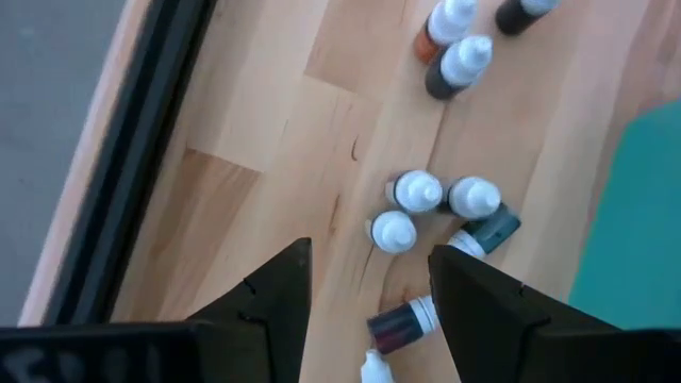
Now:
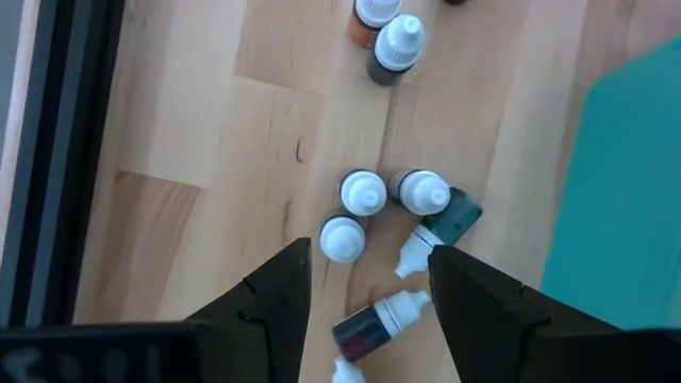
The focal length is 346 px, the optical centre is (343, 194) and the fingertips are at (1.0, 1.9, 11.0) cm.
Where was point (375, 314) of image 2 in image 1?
[410, 310]
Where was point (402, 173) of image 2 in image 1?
[452, 178]
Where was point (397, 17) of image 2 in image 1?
[469, 36]
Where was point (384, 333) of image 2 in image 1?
[418, 329]
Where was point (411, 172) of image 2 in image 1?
[462, 177]
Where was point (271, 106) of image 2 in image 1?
[334, 107]
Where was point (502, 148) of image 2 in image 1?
[542, 167]
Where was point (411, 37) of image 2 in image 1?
[479, 56]
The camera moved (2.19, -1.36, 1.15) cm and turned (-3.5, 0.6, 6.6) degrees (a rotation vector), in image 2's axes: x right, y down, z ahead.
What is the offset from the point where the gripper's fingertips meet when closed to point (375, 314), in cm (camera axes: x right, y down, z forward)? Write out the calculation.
Match in image 1: (410, 310)
Lens distortion: small
Without the rotation = (410, 310) rotated by (3.5, -0.6, -6.6) degrees = (417, 279)
Shift in x = 417 - 375 = 42 px
Pixels from centre = 417 - 343 = 74 px
Depth = (focal length × move right - pixels from centre × move ahead) / shift = (346 × 2.19 - 74 × 1.15) / 42 = (757.74 - 85.1) / 42 = 672.64 / 42 = 16.0 cm
Right of the camera = (x - centre x) × depth / focal length = (375 - 343) × 16.0 / 346 = 1.5 cm
Down from the camera = (y - centre y) × depth / focal length = (314 - 194) × 16.0 / 346 = 5.5 cm
From the fingertips = (right, down, depth) - fingertips = (1.5, 5.5, 16.0) - (1.0, 1.9, 11.0) = (0.5, 3.6, 5.0) cm
Between the fingers? no
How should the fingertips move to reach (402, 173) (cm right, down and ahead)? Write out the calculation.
Match in image 1: (452, 178)
Lens distortion: small
Without the rotation = (452, 178) rotated by (3.5, -0.6, -6.6) degrees = (445, 145)
Shift in x = 445 - 402 = 43 px
Pixels from centre = 445 - 343 = 102 px
Depth = (focal length × move right - pixels from centre × move ahead) / shift = (346 × 2.19 - 102 × 1.15) / 43 = (757.74 - 117.3) / 43 = 640.44 / 43 = 14.9 cm
Right of the camera = (x - centre x) × depth / focal length = (402 - 343) × 14.9 / 346 = 2.5 cm
Down from the camera = (y - centre y) × depth / focal length = (173 - 194) × 14.9 / 346 = -0.9 cm
From the fingertips = (right, down, depth) - fingertips = (2.5, -0.9, 14.9) - (1.0, 1.9, 11.0) = (1.5, -2.8, 3.9) cm
Between the fingers? no
